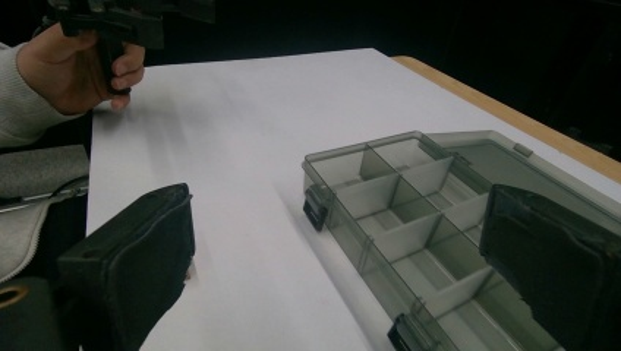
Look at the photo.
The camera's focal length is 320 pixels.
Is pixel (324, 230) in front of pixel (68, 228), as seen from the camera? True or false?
true
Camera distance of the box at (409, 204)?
roughly 25.9 cm
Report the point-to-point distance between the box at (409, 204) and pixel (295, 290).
roughly 11.4 cm
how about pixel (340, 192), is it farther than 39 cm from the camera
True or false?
false
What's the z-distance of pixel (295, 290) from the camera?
roughly 21.9 cm
